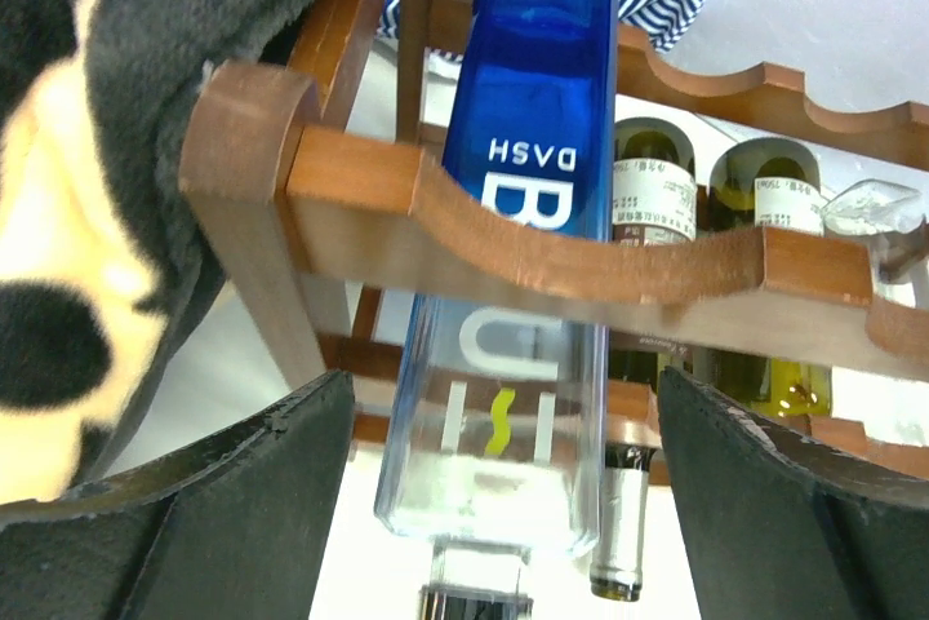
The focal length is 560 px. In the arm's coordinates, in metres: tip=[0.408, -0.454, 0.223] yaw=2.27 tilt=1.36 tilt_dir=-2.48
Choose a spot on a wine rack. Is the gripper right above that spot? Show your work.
Wine rack: pixel (330, 207)
Spot straight below the gripper: (501, 388)
Error right in the image ~ -0.041 m
Error up in the image ~ 0.011 m
Image right, in the arm's axes = (cos(yaw), sin(yaw)) = (cos(2.27), sin(2.27)) = (-0.644, 0.765)
Image up, in the arm's axes = (-sin(yaw), cos(yaw)) = (-0.765, -0.644)
Move = error right * image right + error up * image up = -0.041 * (-0.644, 0.765) + 0.011 * (-0.765, -0.644) = (0.018, -0.038) m
Goal = tip + move = (0.408, -0.454) + (0.018, -0.038) = (0.426, -0.492) m
Length of the move = sqrt(0.018**2 + (-0.038)**2) = 0.042 m
Lined up (within 0.02 m)? 0.042 >= 0.02, so no
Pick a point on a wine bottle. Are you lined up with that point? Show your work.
Wine bottle: pixel (653, 147)
Spot straight below the gripper: (501, 388)
Error right in the image ~ 0.113 m
Error up in the image ~ 0.201 m
Image right, in the arm's axes = (cos(yaw), sin(yaw)) = (cos(2.27), sin(2.27)) = (-0.644, 0.765)
Image up, in the arm's axes = (-sin(yaw), cos(yaw)) = (-0.765, -0.644)
Move = error right * image right + error up * image up = 0.113 * (-0.644, 0.765) + 0.201 * (-0.765, -0.644) = (-0.227, -0.043) m
Goal = tip + move = (0.408, -0.454) + (-0.227, -0.043) = (0.181, -0.497) m
Length of the move = sqrt((-0.227)**2 + (-0.043)**2) = 0.231 m
Lined up (within 0.02 m)? 0.231 >= 0.02, so no
